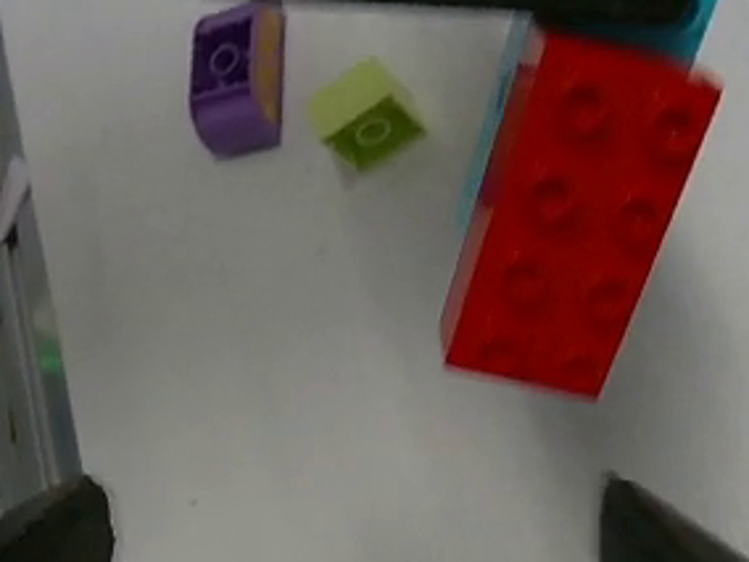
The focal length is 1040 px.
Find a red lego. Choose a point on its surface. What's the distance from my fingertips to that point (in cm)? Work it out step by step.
Where the fingertips would meet: pixel (355, 502), depth ≈ 14.9 cm
Red lego: pixel (605, 122), depth ≈ 17.4 cm
Ahead = object depth − fingertip depth = 17.4 − 14.9 = 2.5 cm
Right of the fingertips ≈ 4.1 cm
Down from the fingertips ≈ -6.1 cm
Total distance = √(ahead² + right² + down²) = √(2.5² + 4.1² + (-6.1)²) = 7.8 cm
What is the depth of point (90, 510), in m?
0.140
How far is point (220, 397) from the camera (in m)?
0.405
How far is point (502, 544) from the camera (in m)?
0.338
